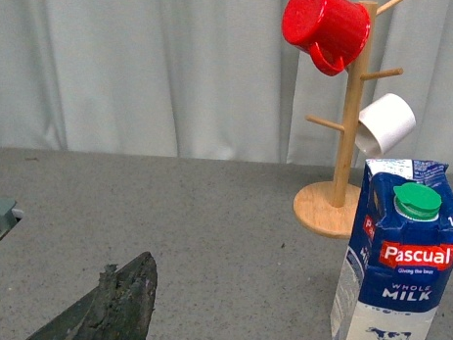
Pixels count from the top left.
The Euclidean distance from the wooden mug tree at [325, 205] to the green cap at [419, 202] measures 31.7 cm.
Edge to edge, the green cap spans 3.0 cm.
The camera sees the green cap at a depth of 27.2 cm.
